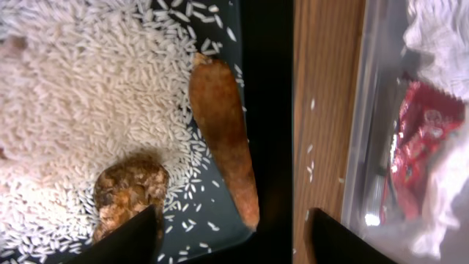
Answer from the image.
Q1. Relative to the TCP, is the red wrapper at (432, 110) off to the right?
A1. yes

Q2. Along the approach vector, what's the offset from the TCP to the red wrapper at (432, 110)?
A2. 2.6 inches

